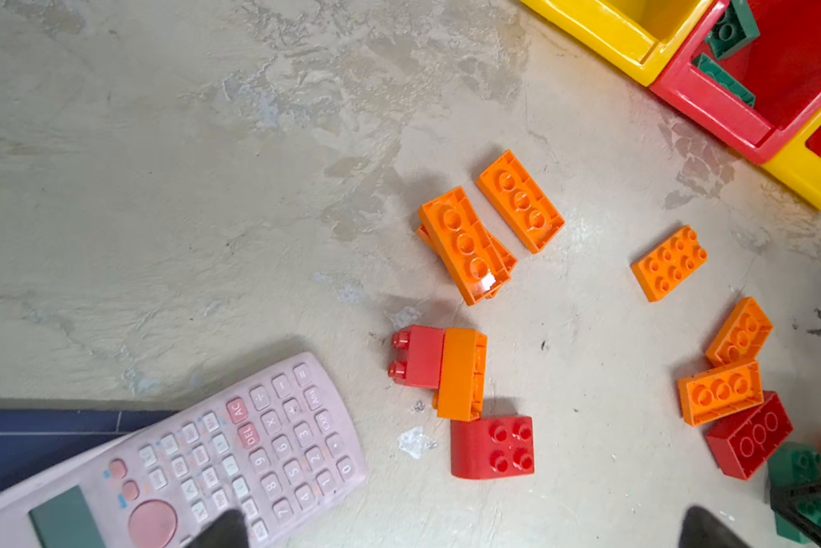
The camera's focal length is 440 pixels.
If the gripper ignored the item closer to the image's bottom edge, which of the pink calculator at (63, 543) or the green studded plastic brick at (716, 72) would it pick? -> The green studded plastic brick.
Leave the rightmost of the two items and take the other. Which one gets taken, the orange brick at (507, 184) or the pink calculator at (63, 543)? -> The pink calculator.
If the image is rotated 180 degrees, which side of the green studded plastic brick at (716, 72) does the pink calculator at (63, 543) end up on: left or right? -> Right.
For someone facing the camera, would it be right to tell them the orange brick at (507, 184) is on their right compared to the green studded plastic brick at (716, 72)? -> Yes.
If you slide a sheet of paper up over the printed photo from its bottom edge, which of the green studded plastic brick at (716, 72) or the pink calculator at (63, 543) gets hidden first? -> The pink calculator.
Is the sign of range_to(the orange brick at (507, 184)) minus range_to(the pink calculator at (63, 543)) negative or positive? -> Positive.
